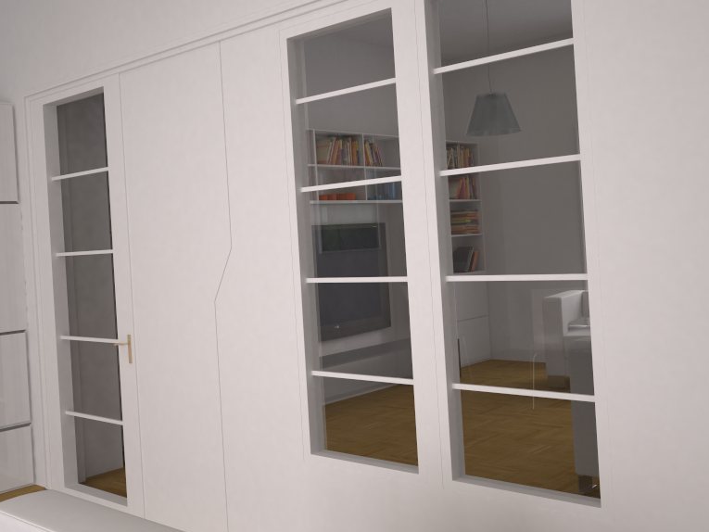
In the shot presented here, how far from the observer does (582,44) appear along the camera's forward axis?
2679 millimetres

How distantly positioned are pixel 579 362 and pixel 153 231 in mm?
2449

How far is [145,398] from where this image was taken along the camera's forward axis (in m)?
4.49

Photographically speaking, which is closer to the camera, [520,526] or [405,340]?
[520,526]

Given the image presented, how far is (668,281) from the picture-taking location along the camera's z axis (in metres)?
2.55

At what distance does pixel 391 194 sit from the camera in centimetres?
332

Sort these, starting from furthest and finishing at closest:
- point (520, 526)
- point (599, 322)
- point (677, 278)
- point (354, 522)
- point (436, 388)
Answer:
point (354, 522) → point (436, 388) → point (520, 526) → point (599, 322) → point (677, 278)

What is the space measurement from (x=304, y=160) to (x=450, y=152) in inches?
31.1

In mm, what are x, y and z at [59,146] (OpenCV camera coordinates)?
(-1907, -771, 5294)

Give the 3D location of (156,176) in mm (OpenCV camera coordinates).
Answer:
(-1044, -471, 4311)

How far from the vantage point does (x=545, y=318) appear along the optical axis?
114 inches

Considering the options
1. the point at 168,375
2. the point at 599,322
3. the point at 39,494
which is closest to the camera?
the point at 39,494

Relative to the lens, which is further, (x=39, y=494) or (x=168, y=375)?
(x=168, y=375)

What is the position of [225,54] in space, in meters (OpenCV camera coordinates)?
(-0.61, -1.01, 3.88)

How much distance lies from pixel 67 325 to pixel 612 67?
12.4ft

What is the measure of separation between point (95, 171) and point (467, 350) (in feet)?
8.77

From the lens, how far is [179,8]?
161 inches

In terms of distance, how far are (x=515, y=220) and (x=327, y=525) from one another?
1.61 metres

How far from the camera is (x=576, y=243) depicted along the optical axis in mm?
2791

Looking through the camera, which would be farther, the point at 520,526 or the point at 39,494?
the point at 520,526

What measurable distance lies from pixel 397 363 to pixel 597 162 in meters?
1.18

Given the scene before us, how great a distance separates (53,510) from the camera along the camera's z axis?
6.66ft

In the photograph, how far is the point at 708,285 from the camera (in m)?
2.47
